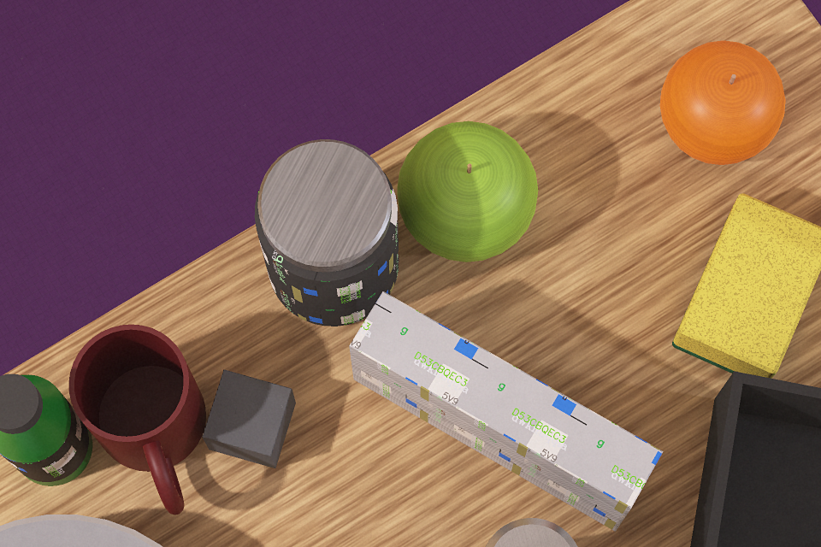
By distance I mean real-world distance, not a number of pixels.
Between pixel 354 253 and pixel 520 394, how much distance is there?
12.1 centimetres

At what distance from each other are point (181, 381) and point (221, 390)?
0.157ft

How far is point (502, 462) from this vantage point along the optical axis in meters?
1.167

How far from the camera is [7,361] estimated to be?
2.166 metres

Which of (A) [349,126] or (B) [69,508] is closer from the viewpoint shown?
(B) [69,508]

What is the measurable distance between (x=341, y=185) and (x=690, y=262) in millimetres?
244

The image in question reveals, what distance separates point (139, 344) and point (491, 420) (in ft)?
0.679

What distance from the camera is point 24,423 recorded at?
1052 millimetres

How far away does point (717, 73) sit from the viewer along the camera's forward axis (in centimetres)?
117.1

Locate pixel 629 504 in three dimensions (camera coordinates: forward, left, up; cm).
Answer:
(108.3, -11.8, -12.5)

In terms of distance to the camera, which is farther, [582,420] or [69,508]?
[69,508]

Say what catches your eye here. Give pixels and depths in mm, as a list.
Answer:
- cube (249,419): 1143 mm
- sponge (752,290): 1166 mm

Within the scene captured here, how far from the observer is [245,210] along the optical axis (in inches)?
87.05

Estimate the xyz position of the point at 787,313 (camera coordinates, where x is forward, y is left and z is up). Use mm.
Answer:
(1163, -219, -23)

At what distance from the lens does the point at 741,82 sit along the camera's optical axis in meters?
1.169

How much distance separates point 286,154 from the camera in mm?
1094

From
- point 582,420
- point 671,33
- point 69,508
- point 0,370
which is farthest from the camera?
point 0,370

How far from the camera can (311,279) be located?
3.596ft
